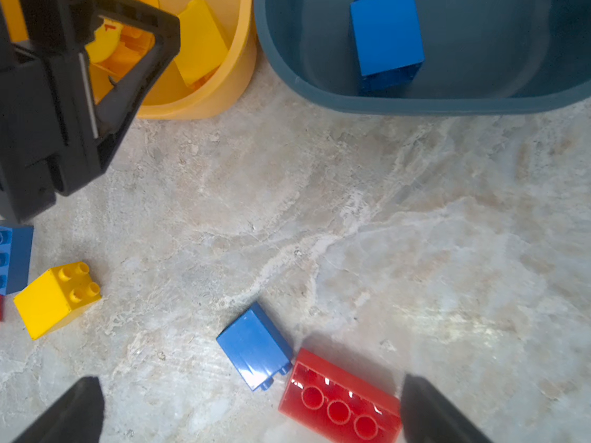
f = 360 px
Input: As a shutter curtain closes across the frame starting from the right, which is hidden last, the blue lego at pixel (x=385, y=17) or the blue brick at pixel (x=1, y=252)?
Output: the blue brick
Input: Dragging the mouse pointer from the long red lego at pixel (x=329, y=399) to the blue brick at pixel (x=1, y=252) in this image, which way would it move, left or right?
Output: left
